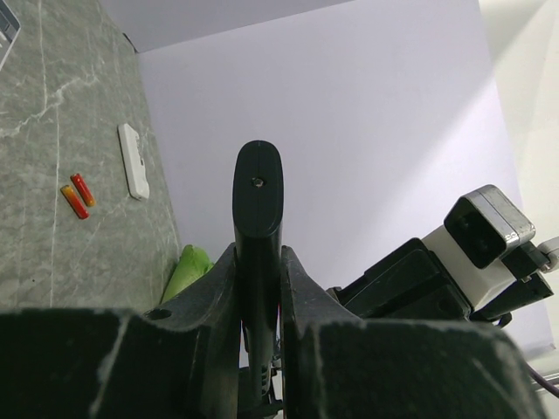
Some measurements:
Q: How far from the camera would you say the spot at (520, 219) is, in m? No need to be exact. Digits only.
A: 0.21
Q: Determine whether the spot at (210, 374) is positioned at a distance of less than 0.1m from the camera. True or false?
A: true
